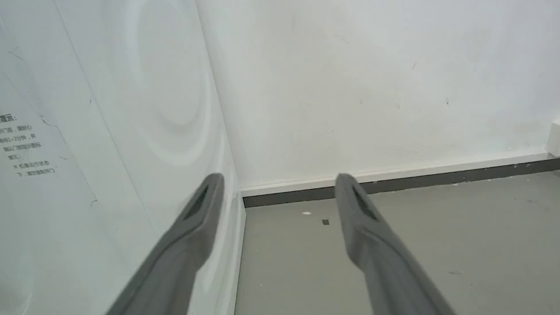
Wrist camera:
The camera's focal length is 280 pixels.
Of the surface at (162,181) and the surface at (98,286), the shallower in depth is the surface at (98,286).
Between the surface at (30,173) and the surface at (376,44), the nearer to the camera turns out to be the surface at (30,173).
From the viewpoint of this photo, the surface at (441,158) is 789 mm away.
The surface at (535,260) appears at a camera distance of 576 mm.
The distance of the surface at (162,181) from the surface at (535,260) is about 744 mm.
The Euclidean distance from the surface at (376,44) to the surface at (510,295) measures 578 mm.
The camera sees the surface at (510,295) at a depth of 520 mm.
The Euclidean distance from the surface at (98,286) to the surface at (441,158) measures 828 mm.
